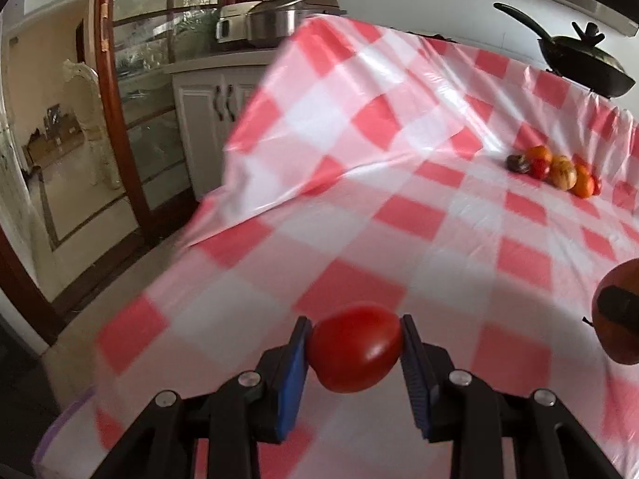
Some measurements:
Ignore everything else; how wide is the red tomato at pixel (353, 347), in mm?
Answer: Approximately 37 millimetres.
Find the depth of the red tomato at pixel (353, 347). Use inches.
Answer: Approximately 3.9 inches.
